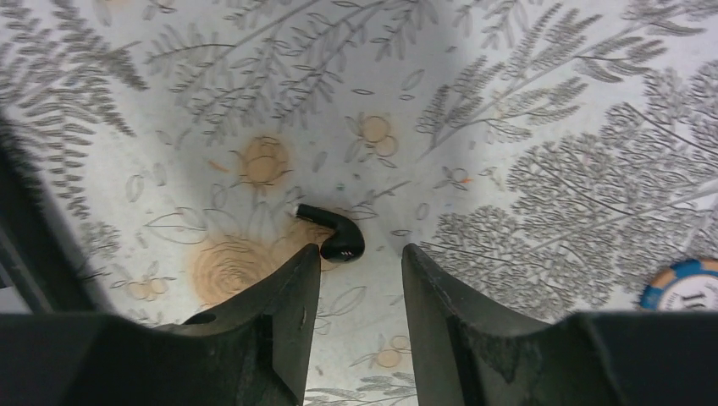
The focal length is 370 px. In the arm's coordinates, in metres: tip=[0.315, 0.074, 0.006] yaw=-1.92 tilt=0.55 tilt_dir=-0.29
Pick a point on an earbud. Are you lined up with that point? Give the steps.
Earbud: pixel (342, 247)
Going straight down, the gripper lands at: (360, 249)
Error right in the image ≈ -0.008 m
Error up in the image ≈ 0.000 m
Image right, in the arm's axes = (cos(yaw), sin(yaw)) = (cos(-1.92), sin(-1.92)) = (-0.342, -0.940)
Image up, in the arm's axes = (-sin(yaw), cos(yaw)) = (0.940, -0.342)
Move = error right × image right + error up × image up = -0.008 × (-0.342, -0.940) + 0.000 × (0.940, -0.342) = (0.003, 0.008) m
Target = tip + move = (0.315, 0.074) + (0.003, 0.008) = (0.318, 0.082) m
Distance to move = √(0.003² + 0.008²) = 0.009 m
Lined up (within 0.02 m)? 0.009 < 0.02, so yes
